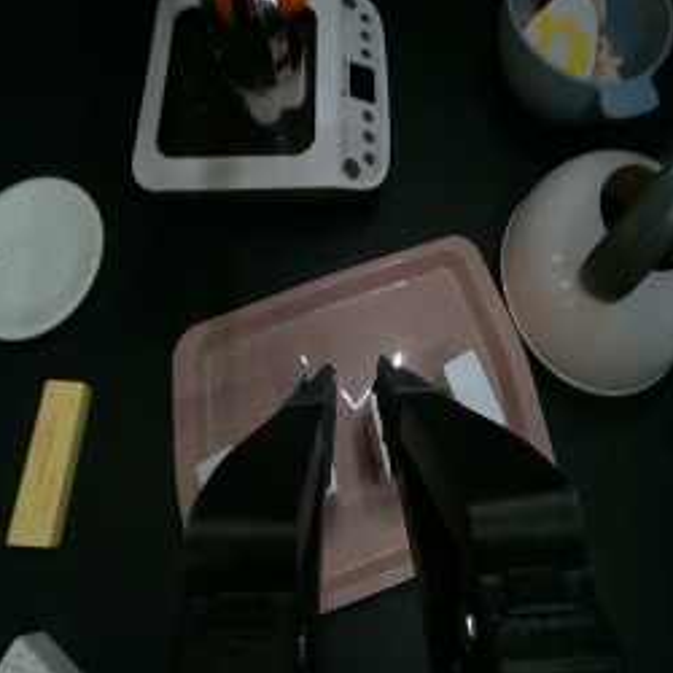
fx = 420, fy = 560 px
Which one is less deep in the scene, the white saucer located at (47, 259) or the white kettle located at (609, 259)?
Answer: The white kettle.
For this image, is the pink plate located at (364, 539) less than 150mm away from the camera? Answer yes or no.
Answer: No.
what depth is the yellow bar located at (47, 461) at
Measure in mm.
Answer: ~267mm.
how far between the yellow bar located at (47, 461) and the pink plate located at (364, 539)
Measure in mm.
Answer: ~205mm.
Range to the bowl located at (593, 44) in mm?
Answer: ~331mm.
Guess how far the point at (20, 203) is from the lens. Measure in mm.
Answer: ~338mm.
